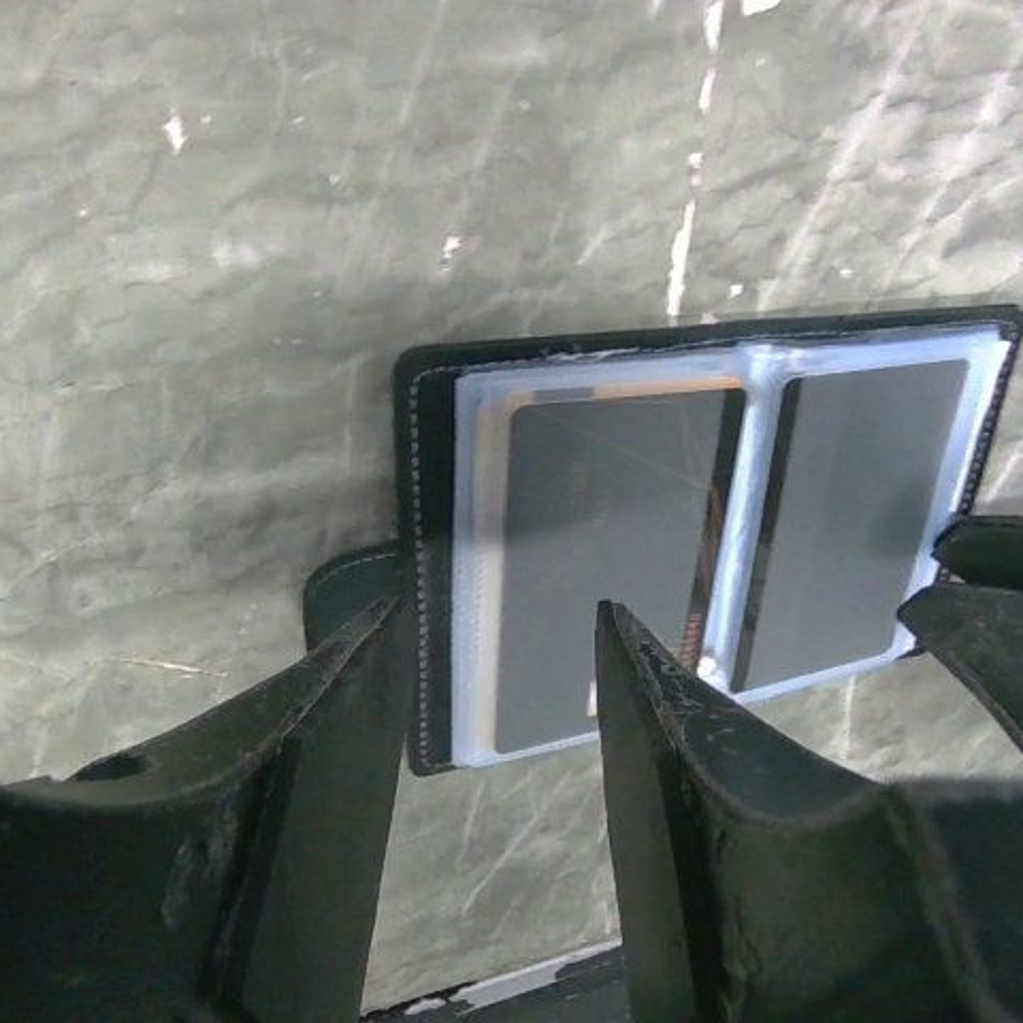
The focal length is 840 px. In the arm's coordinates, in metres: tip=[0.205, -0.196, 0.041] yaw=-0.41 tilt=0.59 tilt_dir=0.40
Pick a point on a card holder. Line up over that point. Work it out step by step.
Card holder: pixel (578, 469)
Going straight down, the gripper lands at: (491, 557)
Error right in the picture ≈ 0.019 m
Error up in the picture ≈ 0.016 m
Picture right, in the arm's axes = (cos(yaw), sin(yaw)) = (cos(-0.41), sin(-0.41)) = (0.917, -0.399)
Picture up, in the arm's axes = (-sin(yaw), cos(yaw)) = (0.399, 0.917)
Move = error right · picture right + error up · picture up = 0.019 · (0.917, -0.399) + 0.016 · (0.399, 0.917) = (0.024, 0.007) m
New position = tip + move = (0.205, -0.196) + (0.024, 0.007) = (0.229, -0.189) m
Distance to move = √(0.024² + 0.007²) = 0.025 m
Already lined up (within 0.02 m)? 0.025 ≥ 0.02, so no
